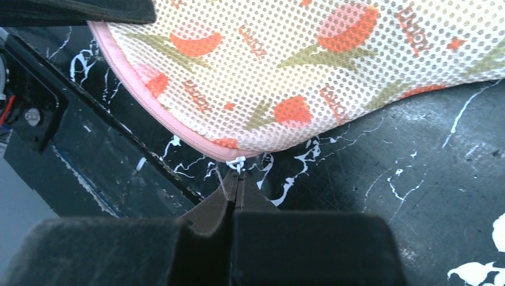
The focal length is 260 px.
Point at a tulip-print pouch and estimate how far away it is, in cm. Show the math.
Location: (251, 72)
Edges: (121, 80), (486, 80)
Size in the image = 486 - 121 = 365 px
True size ≈ 19.2 cm
Distance = focal length × true size / size in the image = 260 × 19.2 / 365 = 13.7 cm
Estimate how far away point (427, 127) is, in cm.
15.4
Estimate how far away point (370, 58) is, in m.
0.132
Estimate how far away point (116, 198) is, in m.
0.244
